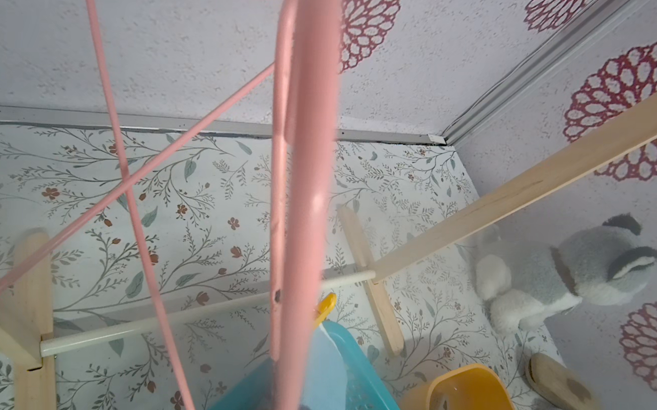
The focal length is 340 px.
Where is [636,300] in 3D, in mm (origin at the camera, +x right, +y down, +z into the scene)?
(536, 162, 651)

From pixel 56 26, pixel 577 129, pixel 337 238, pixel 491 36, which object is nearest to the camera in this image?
pixel 56 26

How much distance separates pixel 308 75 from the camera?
0.055 metres

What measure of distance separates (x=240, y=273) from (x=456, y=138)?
65.9cm

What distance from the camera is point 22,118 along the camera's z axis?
366mm

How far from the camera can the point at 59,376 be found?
27.0 centimetres

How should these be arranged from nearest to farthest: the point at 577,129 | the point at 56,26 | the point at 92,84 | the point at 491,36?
1. the point at 56,26
2. the point at 92,84
3. the point at 491,36
4. the point at 577,129

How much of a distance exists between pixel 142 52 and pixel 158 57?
19 mm

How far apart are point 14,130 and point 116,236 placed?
162 millimetres

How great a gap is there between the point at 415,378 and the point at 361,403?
0.175 metres

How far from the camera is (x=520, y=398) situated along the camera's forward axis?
56.7 cm

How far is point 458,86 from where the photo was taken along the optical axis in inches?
29.44

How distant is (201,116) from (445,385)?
51.9 cm

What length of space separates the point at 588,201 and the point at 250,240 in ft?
2.135

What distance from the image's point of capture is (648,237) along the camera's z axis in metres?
0.642

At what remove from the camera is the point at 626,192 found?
66.2cm

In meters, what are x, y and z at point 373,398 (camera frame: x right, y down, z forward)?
(0.042, 0.175, 0.318)

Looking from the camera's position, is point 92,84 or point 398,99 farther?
point 398,99

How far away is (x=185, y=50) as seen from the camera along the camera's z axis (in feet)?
1.375

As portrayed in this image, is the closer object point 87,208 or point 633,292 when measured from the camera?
point 87,208

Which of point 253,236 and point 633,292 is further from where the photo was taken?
point 633,292

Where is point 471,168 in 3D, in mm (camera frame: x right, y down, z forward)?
(339, -79, 877)

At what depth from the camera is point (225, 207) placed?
442 mm
